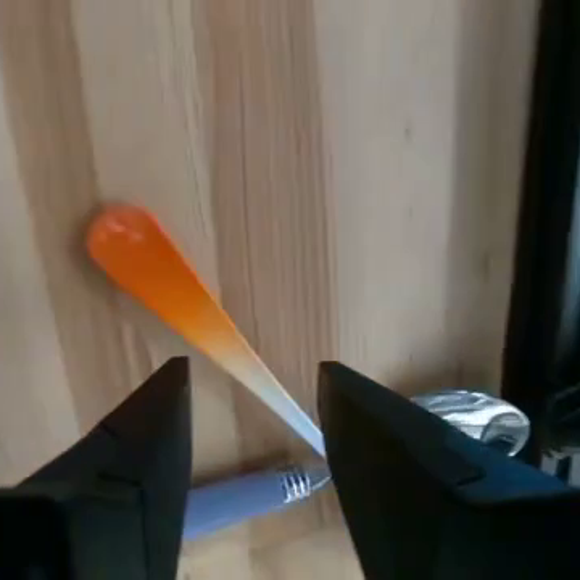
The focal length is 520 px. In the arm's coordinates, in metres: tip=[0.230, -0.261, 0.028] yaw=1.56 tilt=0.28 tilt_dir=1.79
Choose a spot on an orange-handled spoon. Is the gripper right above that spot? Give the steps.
Orange-handled spoon: at (176, 314)
Where the gripper would land: (224, 324)
Error right in the image: about -0.013 m
Error up in the image: about 0.004 m
Image right, in the arm's axes = (cos(yaw), sin(yaw)) = (cos(1.56), sin(1.56)) = (0.011, 1.000)
Image up, in the arm's axes = (-sin(yaw), cos(yaw)) = (-1.000, 0.011)
Move = error right * image right + error up * image up = -0.013 * (0.011, 1.000) + 0.004 * (-1.000, 0.011) = (-0.004, -0.013) m
Target = tip + move = (0.230, -0.261) + (-0.004, -0.013) = (0.226, -0.274) m
Distance to move = sqrt((-0.004)^2 + (-0.013)^2) = 0.014 m
Lined up (within 0.02 m)? 0.014 < 0.02, so yes
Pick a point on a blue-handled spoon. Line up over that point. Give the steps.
Blue-handled spoon: at (234, 495)
Where the gripper would land: (224, 324)
Error right in the image: about 0.003 m
Error up in the image: about -0.055 m
Image right, in the arm's axes = (cos(yaw), sin(yaw)) = (cos(1.56), sin(1.56)) = (0.011, 1.000)
Image up, in the arm's axes = (-sin(yaw), cos(yaw)) = (-1.000, 0.011)
Move = error right * image right + error up * image up = 0.003 * (0.011, 1.000) + (-0.055) * (-1.000, 0.011) = (0.055, 0.002) m
Target = tip + move = (0.230, -0.261) + (0.055, 0.002) = (0.285, -0.259) m
Distance to move = sqrt(0.055^2 + 0.002^2) = 0.055 m
Lined up before the move (within 0.02 m)? 0.055 >= 0.02, so no
